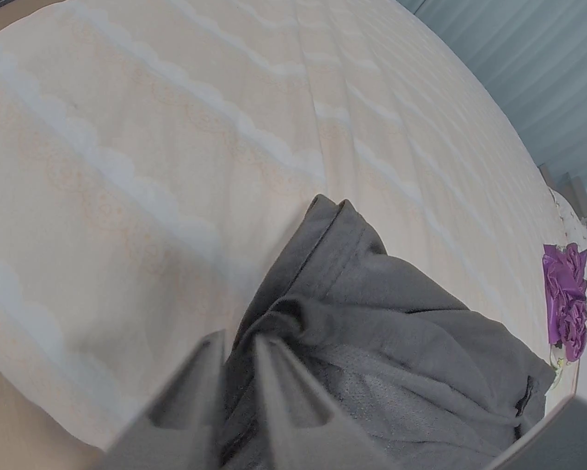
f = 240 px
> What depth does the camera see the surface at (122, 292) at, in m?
0.078 m
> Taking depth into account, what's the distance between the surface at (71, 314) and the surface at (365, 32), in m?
0.479 m
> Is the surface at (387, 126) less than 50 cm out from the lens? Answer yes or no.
yes
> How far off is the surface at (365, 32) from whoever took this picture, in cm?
31.0 cm
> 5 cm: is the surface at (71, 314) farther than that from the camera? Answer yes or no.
yes
